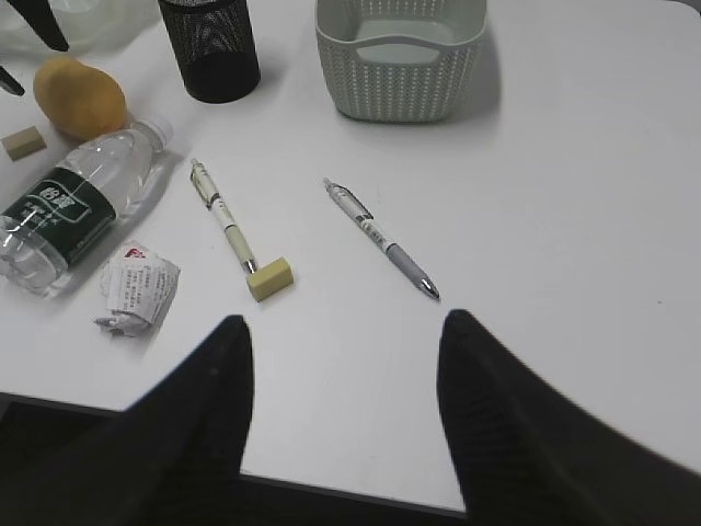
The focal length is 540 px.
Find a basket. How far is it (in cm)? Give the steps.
Location: (398, 57)
Endpoints: (321, 61), (475, 61)
Span in pixels = 475 - 321 = 154 px
Real span ~ 13.0 cm
Depth = focal length * real span / span in pixels = 540 * 13.0 / 154 = 45.6 cm
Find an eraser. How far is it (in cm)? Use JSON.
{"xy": [20, 145], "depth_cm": 48.5}
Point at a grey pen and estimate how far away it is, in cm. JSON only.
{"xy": [342, 196], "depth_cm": 44.3}
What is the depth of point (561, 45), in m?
0.569
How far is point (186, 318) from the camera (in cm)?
38.6
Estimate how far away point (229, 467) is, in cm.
10.2
